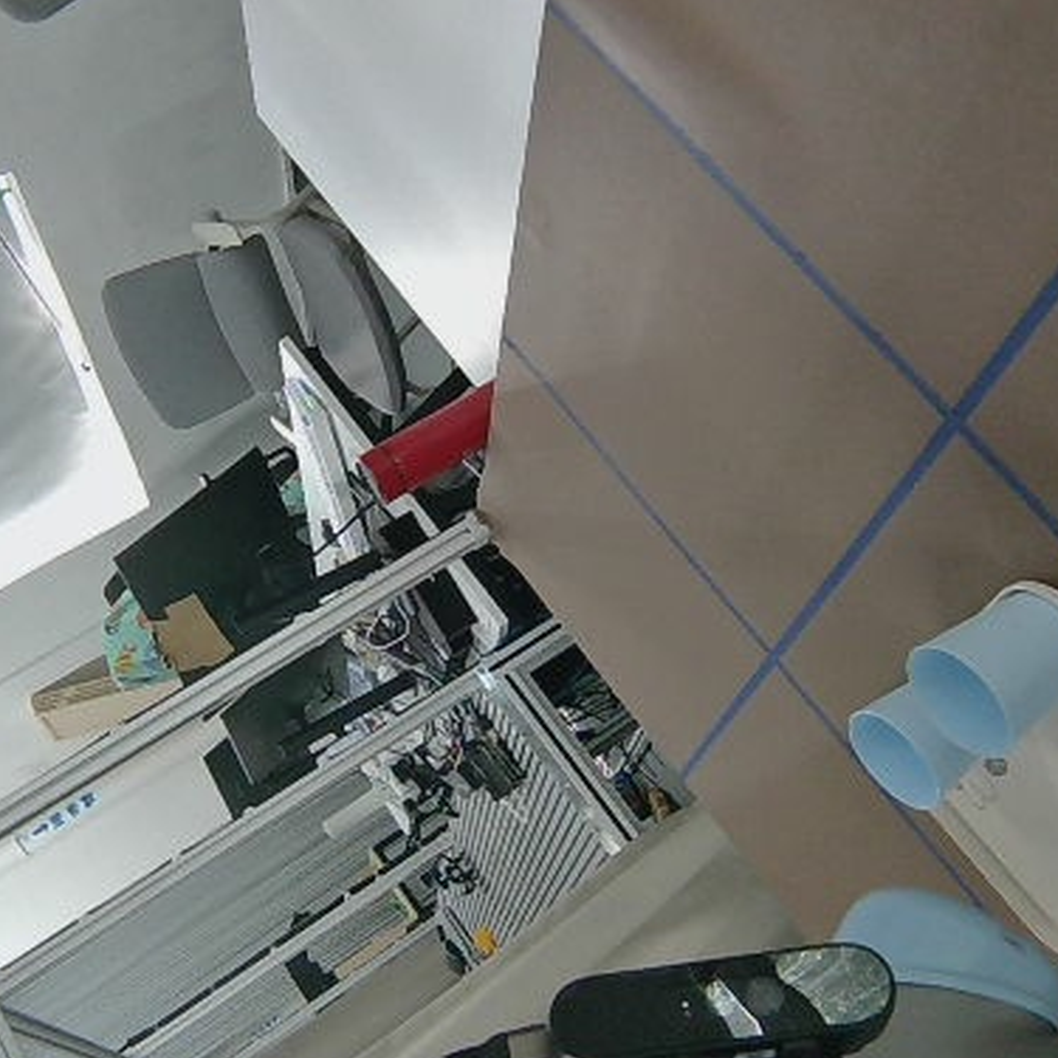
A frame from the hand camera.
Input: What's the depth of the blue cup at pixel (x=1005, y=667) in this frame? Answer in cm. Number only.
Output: 72.8
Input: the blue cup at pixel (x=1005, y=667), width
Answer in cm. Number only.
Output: 6.8
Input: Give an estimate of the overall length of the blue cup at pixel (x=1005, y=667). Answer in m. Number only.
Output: 0.098
